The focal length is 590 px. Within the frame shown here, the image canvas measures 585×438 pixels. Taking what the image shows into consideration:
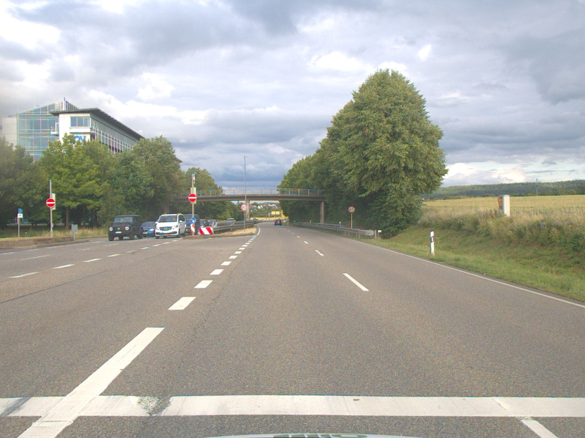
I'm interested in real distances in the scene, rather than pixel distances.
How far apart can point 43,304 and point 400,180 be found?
126ft

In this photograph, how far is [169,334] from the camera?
775cm

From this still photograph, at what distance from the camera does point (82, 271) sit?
56.1 ft

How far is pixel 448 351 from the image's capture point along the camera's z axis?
6925 mm

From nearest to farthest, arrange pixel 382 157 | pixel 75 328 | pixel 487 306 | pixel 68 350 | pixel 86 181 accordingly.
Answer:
pixel 68 350
pixel 75 328
pixel 487 306
pixel 382 157
pixel 86 181

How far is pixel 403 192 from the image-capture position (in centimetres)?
4616

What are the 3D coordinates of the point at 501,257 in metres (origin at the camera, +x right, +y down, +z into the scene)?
(8.71, 1.51, 24.65)

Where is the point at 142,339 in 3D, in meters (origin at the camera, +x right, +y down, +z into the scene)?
(-1.89, 1.45, 7.41)

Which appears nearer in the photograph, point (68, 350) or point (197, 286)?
point (68, 350)

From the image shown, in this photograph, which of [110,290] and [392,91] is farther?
[392,91]

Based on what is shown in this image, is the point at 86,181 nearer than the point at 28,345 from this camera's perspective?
No

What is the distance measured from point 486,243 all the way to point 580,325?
20895 mm

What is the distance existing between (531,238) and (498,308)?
1515 cm

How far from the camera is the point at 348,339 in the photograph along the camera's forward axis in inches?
295

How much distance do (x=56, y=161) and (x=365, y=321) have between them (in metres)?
75.2

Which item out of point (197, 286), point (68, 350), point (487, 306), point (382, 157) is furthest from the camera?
point (382, 157)

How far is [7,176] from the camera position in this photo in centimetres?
5698

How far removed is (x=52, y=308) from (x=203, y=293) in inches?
115

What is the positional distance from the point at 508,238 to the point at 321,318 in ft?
64.9

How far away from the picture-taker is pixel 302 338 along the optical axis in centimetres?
747

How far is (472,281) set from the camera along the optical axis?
14.7 metres

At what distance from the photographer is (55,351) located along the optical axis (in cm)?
677

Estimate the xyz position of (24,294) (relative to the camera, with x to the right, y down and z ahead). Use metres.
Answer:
(-5.32, 1.43, 11.70)
